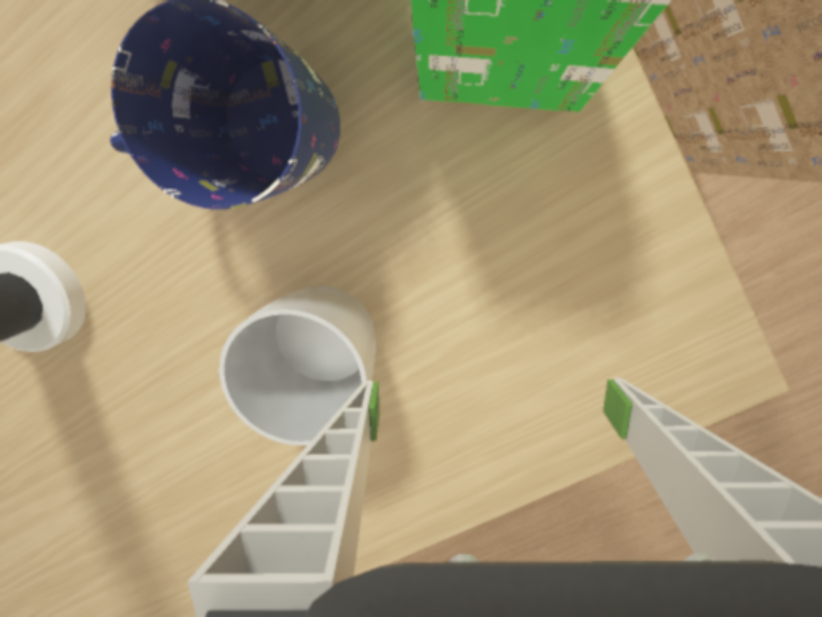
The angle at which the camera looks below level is 71°.
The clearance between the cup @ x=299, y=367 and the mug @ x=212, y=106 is 0.065 m.
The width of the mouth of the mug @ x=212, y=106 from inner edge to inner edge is 0.093 m.
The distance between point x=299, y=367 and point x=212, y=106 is 0.201 m.
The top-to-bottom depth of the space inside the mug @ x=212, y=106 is 0.108 m.
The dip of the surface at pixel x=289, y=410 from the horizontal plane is 86°.
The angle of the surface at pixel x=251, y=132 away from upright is 90°.
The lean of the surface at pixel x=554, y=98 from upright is 15°.
